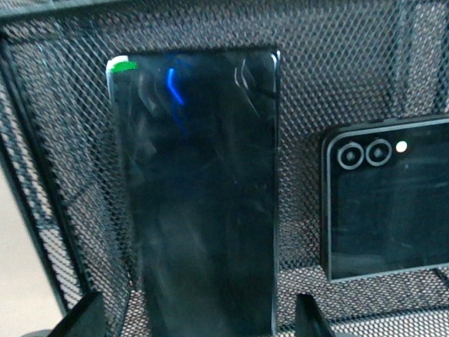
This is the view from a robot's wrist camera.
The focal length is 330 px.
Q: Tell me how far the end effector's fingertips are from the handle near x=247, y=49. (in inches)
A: I don't see the handle anywhere in the frame.
Q: Estimate how much forward motion is left before the fingertips come level with the long slim black phone near x=193, y=195. (in inches)
A: I'd say 0.4 inches.
